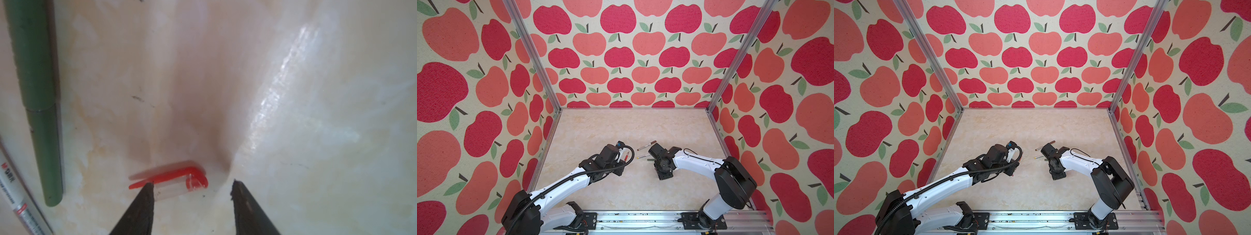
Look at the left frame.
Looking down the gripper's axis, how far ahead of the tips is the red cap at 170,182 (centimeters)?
1.6
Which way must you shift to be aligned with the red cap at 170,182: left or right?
left
